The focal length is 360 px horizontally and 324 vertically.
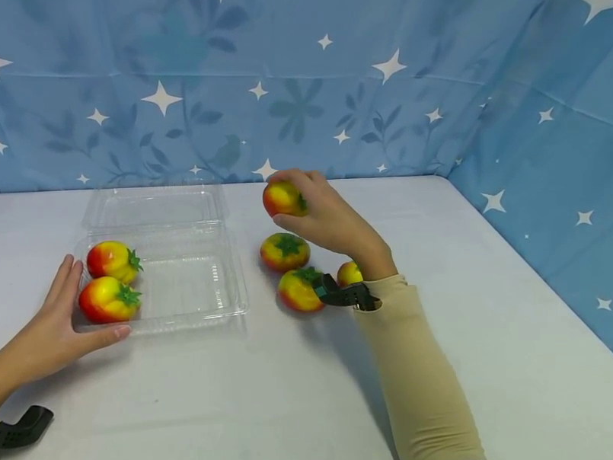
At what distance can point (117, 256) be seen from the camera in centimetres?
45.5

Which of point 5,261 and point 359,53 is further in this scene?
point 359,53

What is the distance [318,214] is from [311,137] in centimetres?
32.6

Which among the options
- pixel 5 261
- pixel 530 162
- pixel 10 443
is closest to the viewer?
pixel 10 443

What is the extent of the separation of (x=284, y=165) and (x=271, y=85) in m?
0.180

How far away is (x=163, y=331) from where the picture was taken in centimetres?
45.8

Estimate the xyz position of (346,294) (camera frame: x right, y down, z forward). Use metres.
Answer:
(0.043, 0.080, 0.411)

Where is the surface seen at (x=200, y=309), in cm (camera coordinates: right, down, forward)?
(-15.0, 12.5, 49.3)

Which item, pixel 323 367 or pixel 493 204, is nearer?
pixel 323 367

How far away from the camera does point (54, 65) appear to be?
18.09 inches

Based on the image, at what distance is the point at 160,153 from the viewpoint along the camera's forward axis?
2.062ft

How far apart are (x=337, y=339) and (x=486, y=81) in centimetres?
53.7

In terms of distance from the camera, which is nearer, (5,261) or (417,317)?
(417,317)

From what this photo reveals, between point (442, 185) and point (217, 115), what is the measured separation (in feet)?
1.695

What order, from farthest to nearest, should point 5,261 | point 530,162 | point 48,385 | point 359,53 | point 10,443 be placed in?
point 530,162 > point 359,53 > point 5,261 > point 48,385 > point 10,443

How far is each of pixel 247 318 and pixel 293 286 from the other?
0.084 m

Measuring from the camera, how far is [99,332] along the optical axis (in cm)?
37.5

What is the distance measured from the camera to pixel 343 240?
40.1 centimetres

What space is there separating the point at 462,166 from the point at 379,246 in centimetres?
52.4

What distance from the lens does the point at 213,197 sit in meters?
0.678

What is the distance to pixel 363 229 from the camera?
1.332 feet

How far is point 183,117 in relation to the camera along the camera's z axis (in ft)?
1.924

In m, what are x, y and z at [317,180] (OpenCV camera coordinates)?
(0.013, -0.069, 0.456)
